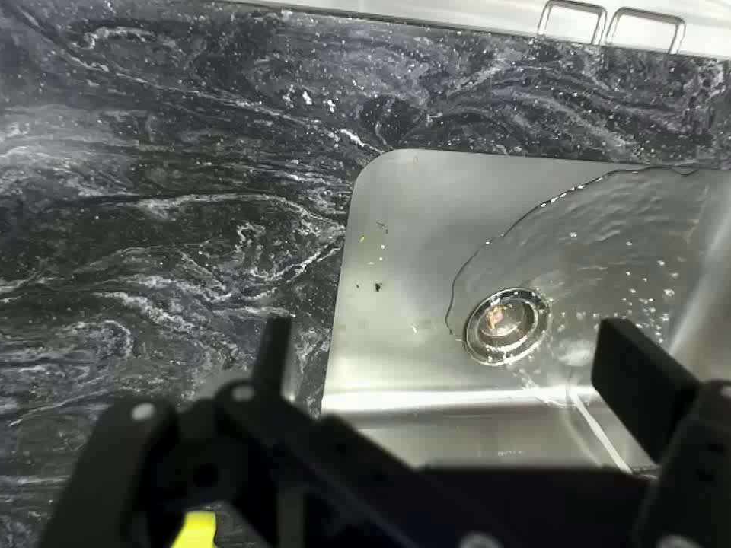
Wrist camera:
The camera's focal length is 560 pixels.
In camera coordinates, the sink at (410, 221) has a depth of 0.619 m.
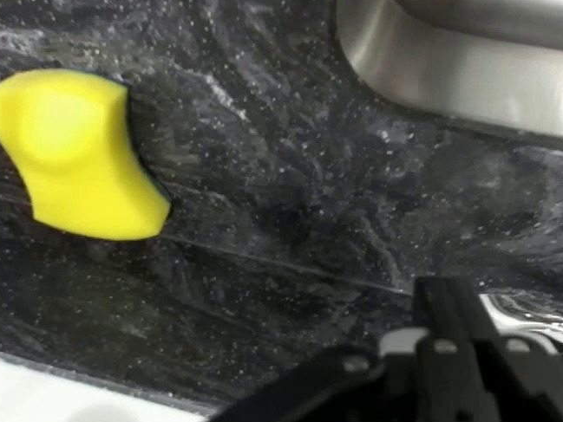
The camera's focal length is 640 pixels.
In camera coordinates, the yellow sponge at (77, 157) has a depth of 0.329 m.
